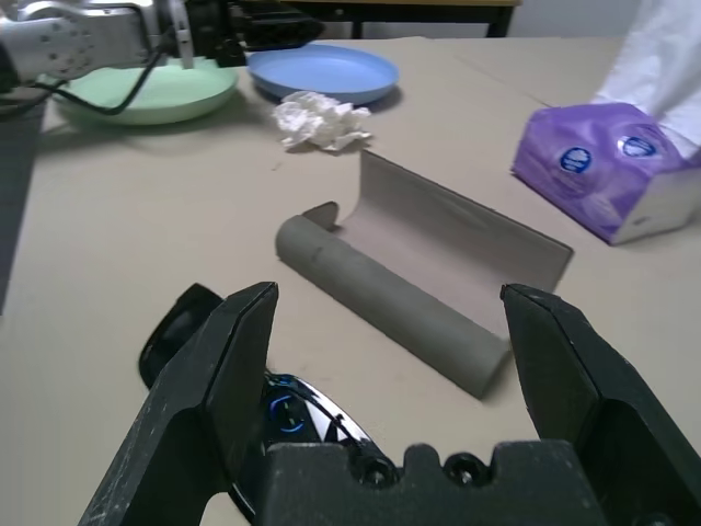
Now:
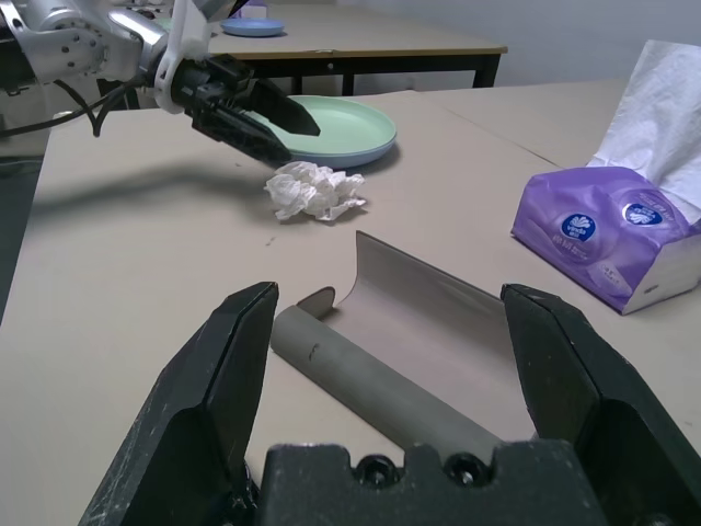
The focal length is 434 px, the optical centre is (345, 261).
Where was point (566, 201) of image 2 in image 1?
[566, 135]
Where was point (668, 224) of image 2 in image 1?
[662, 156]
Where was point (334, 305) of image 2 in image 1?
[337, 222]
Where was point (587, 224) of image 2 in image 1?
[585, 157]
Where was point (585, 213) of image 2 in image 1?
[583, 146]
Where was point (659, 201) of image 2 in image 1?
[656, 135]
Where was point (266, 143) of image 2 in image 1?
moved
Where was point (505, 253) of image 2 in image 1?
[503, 187]
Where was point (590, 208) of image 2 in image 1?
[589, 142]
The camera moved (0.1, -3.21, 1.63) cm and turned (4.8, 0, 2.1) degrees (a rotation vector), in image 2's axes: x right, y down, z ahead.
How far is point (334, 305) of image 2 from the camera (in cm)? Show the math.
Match in image 1: (337, 222)
Lens distortion: small
Corrected for the turn = (337, 222) rotated by (-4.8, 0, -2.1) degrees = (336, 259)
Shift in y = 259 − 305 = -46 px
Pixels from centre = 259 − 261 = -2 px
Depth = (focal length × move down − pixels from centre × move ahead) ÷ shift = (434 × (-3.21) − (-2) × 1.63) ÷ (-46) = (-1393.14 − (-3.26)) ÷ (-46) = -1389.88 ÷ (-46) = 30.2 cm
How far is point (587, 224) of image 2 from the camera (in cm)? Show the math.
Match in image 1: (585, 157)
Lens distortion: small
Corrected for the turn = (585, 157) rotated by (-4.8, 0, -2.1) degrees = (578, 186)
Shift in y = 186 − 224 = -38 px
Pixels from centre = 186 − 261 = -75 px
Depth = (focal length × move down − pixels from centre × move ahead) ÷ shift = (434 × (-3.21) − (-75) × 1.63) ÷ (-38) = (-1393.14 − (-122.25)) ÷ (-38) = -1270.89 ÷ (-38) = 33.4 cm
